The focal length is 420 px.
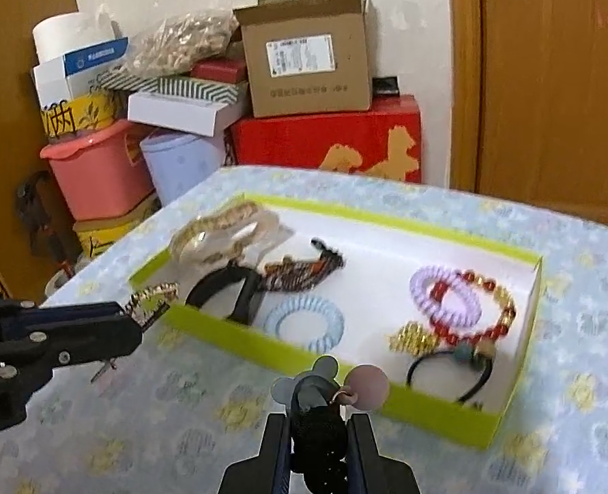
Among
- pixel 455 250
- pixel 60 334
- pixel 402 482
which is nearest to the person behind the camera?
pixel 402 482

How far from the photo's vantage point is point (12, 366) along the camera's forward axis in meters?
0.115

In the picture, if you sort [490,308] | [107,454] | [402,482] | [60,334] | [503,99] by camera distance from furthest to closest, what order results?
1. [503,99]
2. [490,308]
3. [107,454]
4. [60,334]
5. [402,482]

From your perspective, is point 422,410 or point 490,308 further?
point 490,308

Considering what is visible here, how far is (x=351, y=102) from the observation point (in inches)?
32.28

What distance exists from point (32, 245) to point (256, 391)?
2.790 feet

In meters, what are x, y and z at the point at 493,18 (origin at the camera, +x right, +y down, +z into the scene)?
(0.394, -0.515, 0.749)

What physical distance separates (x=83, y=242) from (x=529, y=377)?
0.969 meters

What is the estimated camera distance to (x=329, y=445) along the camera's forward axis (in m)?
0.108

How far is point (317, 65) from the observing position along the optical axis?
30.99 inches

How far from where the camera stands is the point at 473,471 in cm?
17.8

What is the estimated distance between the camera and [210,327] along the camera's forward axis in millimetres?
268

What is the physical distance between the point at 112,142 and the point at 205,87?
23.7cm

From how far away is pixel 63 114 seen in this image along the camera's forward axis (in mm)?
794

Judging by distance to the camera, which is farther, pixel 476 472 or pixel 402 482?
pixel 476 472

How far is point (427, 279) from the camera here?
1.004 feet

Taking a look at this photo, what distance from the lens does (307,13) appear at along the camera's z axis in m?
0.725

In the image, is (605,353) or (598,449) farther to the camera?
(605,353)

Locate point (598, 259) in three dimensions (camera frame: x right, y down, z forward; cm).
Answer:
(26.1, 0.0, 30.9)

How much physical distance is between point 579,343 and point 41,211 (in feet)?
3.304

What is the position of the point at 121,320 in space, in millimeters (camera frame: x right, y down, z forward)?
(-77, 29, 164)

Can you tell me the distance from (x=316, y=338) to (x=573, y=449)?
0.175 meters

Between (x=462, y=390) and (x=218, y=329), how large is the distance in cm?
15.7
